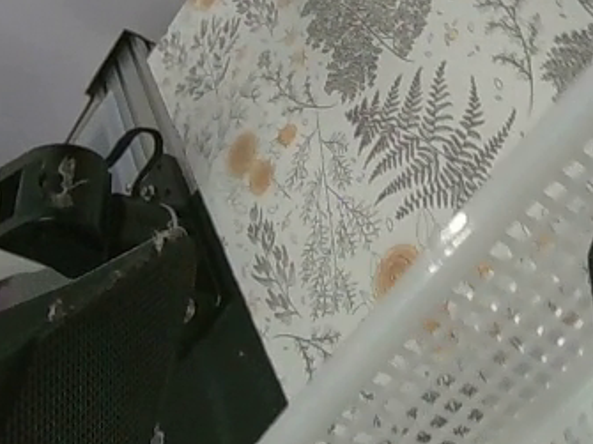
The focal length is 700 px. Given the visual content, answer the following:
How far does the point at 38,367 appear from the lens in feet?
0.30

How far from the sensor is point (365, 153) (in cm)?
46.7

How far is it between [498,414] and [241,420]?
21.9cm

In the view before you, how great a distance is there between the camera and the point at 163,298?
136 millimetres

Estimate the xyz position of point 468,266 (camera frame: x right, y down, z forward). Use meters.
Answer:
(0.066, 0.017, 0.264)

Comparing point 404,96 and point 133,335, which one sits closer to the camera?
point 133,335

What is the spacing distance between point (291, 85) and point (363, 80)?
0.08m

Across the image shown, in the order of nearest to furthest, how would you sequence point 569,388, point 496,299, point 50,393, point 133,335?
point 50,393
point 133,335
point 496,299
point 569,388

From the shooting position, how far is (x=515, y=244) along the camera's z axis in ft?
0.86

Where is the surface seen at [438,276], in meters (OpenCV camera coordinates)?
(0.054, 0.021, 0.265)

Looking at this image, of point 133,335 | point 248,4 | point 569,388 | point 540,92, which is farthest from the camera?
point 248,4

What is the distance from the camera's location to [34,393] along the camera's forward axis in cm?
9.2

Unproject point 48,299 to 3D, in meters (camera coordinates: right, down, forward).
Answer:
(-0.036, 0.011, 0.110)

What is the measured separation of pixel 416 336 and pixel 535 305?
0.05m

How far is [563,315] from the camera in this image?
0.953ft

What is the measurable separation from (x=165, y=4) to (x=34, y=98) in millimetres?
188

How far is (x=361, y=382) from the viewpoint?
28.8 centimetres

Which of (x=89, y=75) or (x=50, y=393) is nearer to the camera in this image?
(x=50, y=393)

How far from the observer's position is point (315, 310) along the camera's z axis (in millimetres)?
464

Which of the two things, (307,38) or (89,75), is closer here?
(307,38)

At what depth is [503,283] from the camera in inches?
10.71

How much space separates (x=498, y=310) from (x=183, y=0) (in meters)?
0.65

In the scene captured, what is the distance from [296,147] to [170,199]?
0.15 m
